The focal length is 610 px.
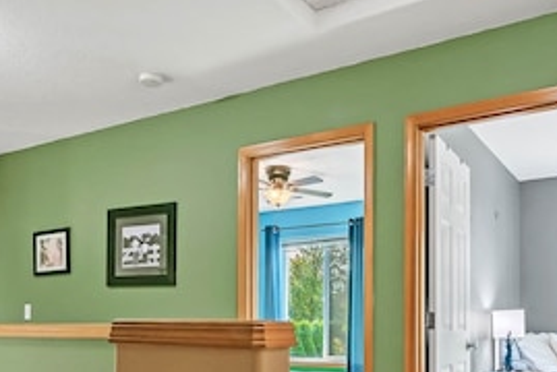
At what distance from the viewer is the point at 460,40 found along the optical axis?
2.98 m

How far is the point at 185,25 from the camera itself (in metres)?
3.00

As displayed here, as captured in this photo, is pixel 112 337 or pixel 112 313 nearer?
pixel 112 337

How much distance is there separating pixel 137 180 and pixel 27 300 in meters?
1.41

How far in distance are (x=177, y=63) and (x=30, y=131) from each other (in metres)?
1.81

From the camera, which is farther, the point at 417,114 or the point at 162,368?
the point at 417,114

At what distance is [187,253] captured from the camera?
3.93 m

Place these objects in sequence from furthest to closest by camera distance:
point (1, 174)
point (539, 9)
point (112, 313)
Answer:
1. point (1, 174)
2. point (112, 313)
3. point (539, 9)

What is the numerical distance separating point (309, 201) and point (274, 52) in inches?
169

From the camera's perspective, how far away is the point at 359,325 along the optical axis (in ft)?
22.7

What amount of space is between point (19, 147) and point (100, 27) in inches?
94.5

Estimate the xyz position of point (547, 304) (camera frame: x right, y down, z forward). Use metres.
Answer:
(2.90, 1.28, 6.22)

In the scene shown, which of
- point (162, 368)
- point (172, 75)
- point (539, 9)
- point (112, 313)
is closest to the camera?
point (162, 368)

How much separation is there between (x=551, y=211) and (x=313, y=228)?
2793mm

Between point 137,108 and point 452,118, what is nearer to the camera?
point 452,118

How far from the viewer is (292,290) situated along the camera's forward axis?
7.80 metres

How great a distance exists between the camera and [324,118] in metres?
3.41

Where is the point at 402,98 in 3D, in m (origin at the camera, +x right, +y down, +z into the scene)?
(0.64, -0.43, 3.13)

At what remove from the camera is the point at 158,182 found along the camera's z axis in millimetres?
4185

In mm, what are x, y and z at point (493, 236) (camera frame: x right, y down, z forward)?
(1997, 482, 5478)

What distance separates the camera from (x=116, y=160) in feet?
14.7

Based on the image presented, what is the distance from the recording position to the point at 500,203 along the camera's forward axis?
575cm

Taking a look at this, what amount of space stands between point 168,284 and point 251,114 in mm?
1228
